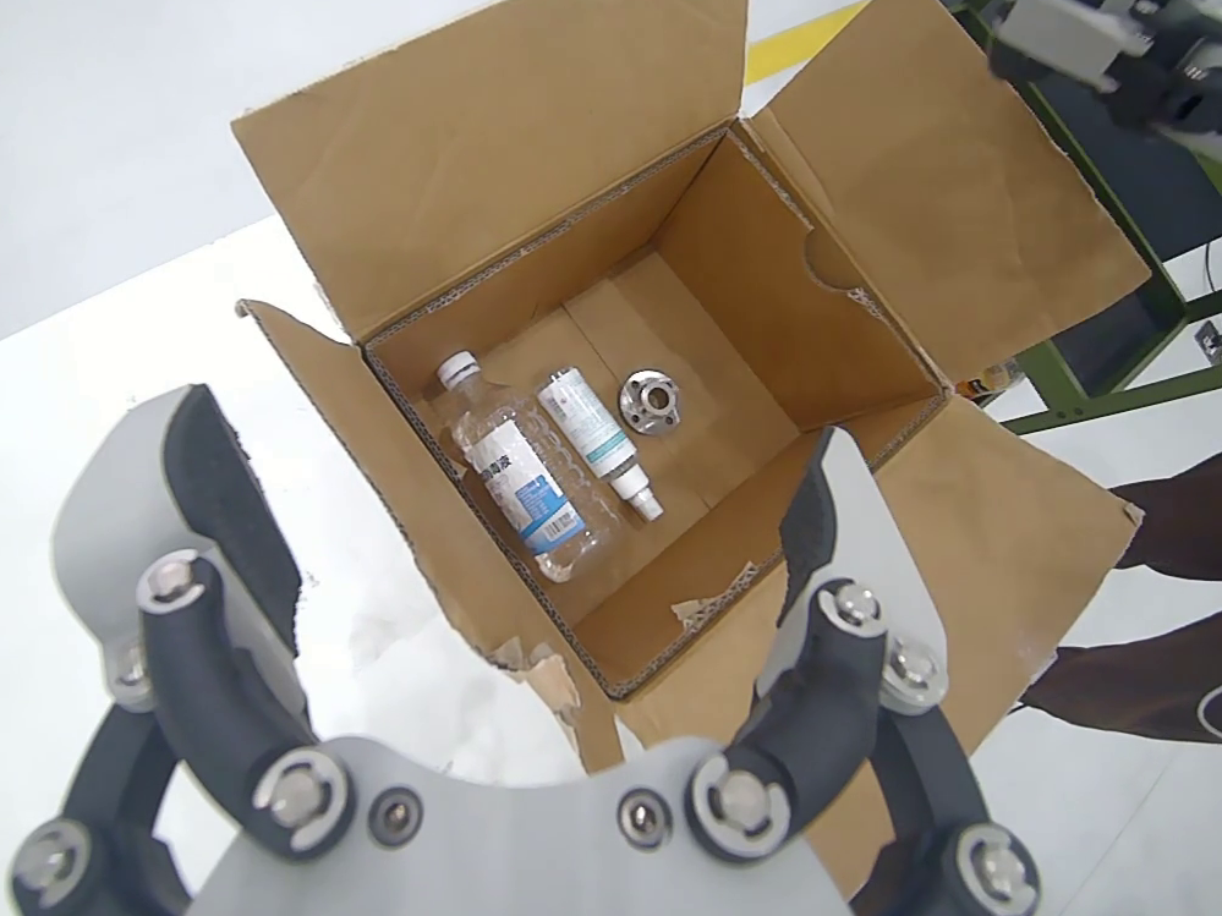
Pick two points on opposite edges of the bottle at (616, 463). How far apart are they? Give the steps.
Actual span ≈ 14.1 cm
Edges: (551, 374), (657, 518)
Apparent span = √((657 - 551)² + (518 - 374)²) = 179 px
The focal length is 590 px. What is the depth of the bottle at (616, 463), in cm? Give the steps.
Distance = focal length × actual span / apparent span = 590 × 14.1 / 179 = 46.5 cm
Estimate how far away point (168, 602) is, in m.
0.075
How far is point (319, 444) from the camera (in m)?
0.450
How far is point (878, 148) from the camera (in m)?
0.357
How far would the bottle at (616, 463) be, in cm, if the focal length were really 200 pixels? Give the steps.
Distance = focal length × actual span / apparent span = 200 × 14.1 / 179 = 15.8 cm
